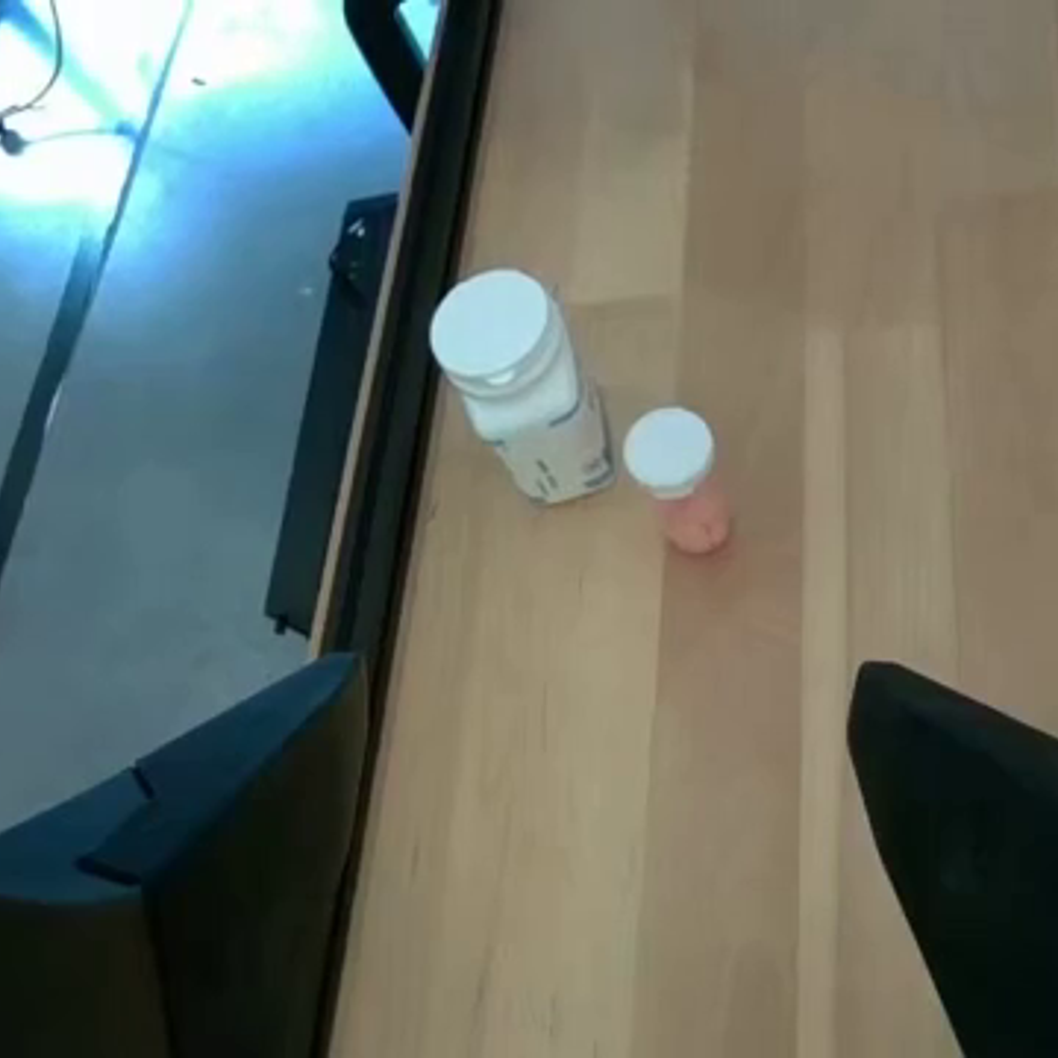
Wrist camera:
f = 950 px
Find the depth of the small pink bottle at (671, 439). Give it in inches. 11.1 inches
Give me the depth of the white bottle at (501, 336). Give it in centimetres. 28.9 centimetres
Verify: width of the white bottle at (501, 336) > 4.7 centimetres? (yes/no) no
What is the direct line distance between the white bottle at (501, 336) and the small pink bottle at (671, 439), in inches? 2.4 inches
